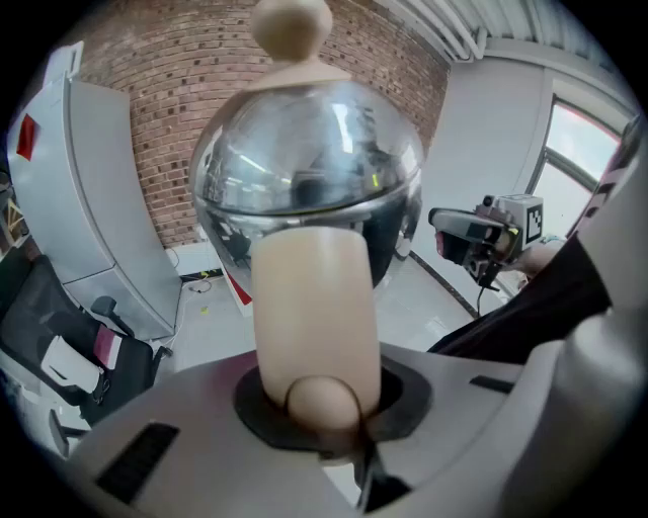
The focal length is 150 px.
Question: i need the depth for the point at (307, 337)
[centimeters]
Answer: Approximately 6.1 cm.

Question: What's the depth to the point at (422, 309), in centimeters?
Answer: Roughly 124.8 cm from the viewpoint.

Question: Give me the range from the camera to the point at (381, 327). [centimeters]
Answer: Around 109.3 cm.

